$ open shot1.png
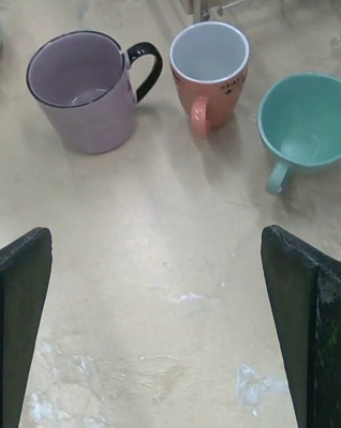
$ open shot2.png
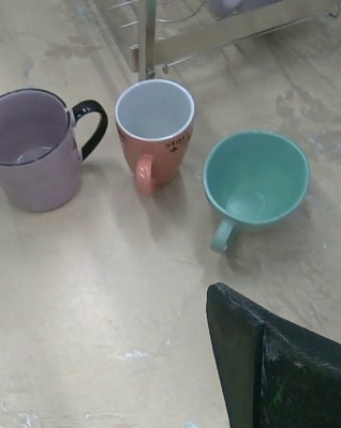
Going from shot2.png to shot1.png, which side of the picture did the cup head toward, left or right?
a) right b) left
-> a)
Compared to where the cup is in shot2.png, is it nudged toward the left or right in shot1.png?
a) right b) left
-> a)
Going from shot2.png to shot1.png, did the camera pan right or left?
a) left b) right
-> a)
